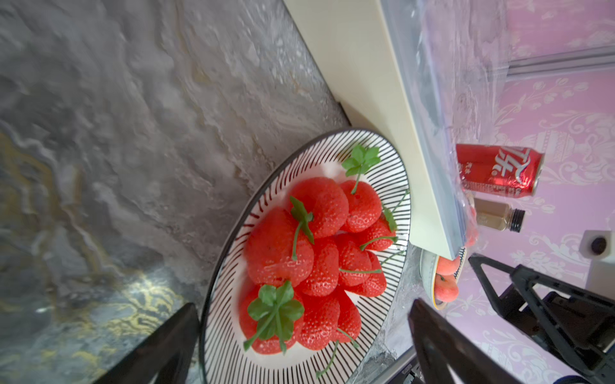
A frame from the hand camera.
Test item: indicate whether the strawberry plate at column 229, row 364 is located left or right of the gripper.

Left

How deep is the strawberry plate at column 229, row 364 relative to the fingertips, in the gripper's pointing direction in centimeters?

Approximately 0.6 centimeters

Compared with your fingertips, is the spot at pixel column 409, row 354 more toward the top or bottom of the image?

Bottom

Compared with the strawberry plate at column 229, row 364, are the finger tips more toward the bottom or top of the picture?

Top

